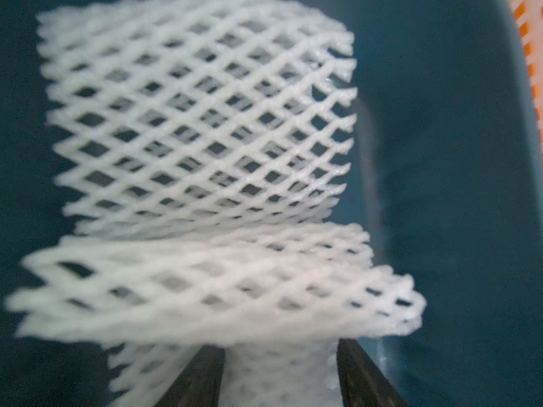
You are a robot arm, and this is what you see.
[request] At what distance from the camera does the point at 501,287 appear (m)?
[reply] About 0.070 m
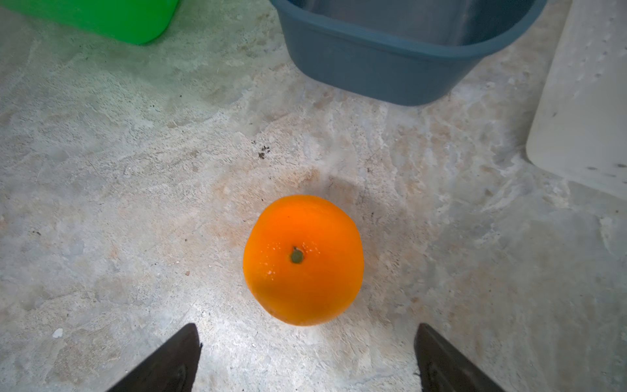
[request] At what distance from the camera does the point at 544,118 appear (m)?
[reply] About 0.160 m
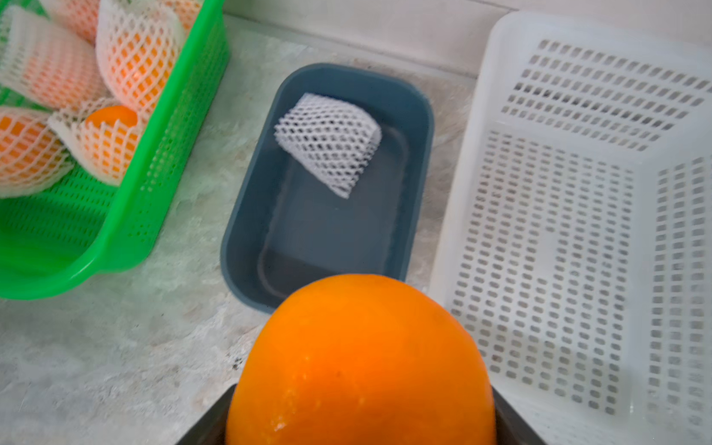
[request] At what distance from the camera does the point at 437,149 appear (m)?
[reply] About 0.352 m
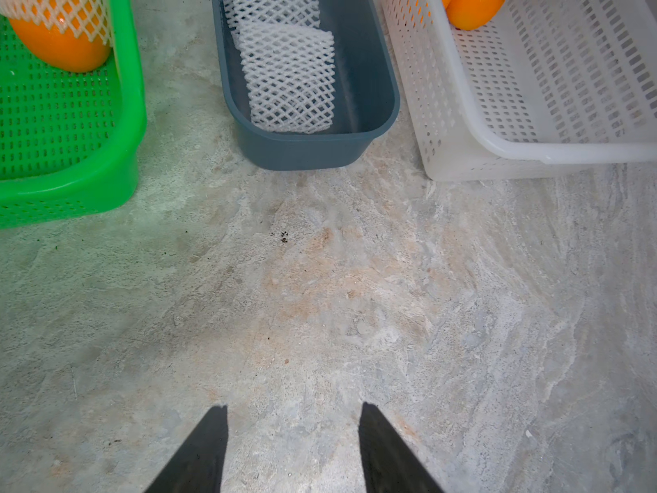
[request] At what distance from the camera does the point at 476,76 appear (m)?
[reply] About 0.387 m
